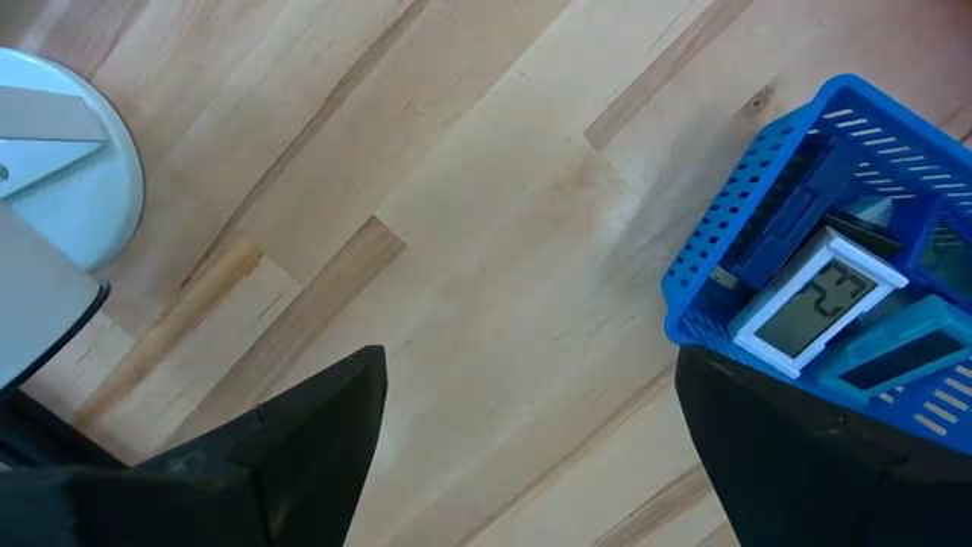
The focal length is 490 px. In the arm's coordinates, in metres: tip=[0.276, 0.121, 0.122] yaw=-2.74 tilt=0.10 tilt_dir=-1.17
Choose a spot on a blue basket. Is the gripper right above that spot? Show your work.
Blue basket: at (916, 164)
Where the gripper would land: (512, 247)
Error right in the image ≈ 0.159 m
Error up in the image ≈ 0.041 m
Image right, in the arm's axes = (cos(yaw), sin(yaw)) = (cos(-2.74), sin(-2.74)) = (-0.920, -0.391)
Image up, in the arm's axes = (-sin(yaw), cos(yaw)) = (0.391, -0.920)
Move = error right × image right + error up × image up = 0.159 × (-0.920, -0.391) + 0.041 × (0.391, -0.920) = (-0.130, -0.100) m
Goal = tip + move = (0.276, 0.121) + (-0.130, -0.100) = (0.146, 0.021) m
Distance to move = √((-0.130)² + (-0.100)²) = 0.164 m
Lined up (within 0.02 m)? 0.164 ≥ 0.02, so no
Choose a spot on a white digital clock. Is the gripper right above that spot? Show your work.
White digital clock: at (836, 280)
Where the gripper would land: (512, 247)
Error right in the image ≈ 0.136 m
Error up in the image ≈ -0.005 m
Image right, in the arm's axes = (cos(yaw), sin(yaw)) = (cos(-2.74), sin(-2.74)) = (-0.920, -0.391)
Image up, in the arm's axes = (-sin(yaw), cos(yaw)) = (0.391, -0.920)
Move = error right × image right + error up × image up = 0.136 × (-0.920, -0.391) + (-0.005) × (0.391, -0.920) = (-0.127, -0.049) m
Goal = tip + move = (0.276, 0.121) + (-0.127, -0.049) = (0.149, 0.072) m
Distance to move = √((-0.127)² + (-0.049)²) = 0.136 m
Lined up (within 0.02 m)? 0.136 ≥ 0.02, so no
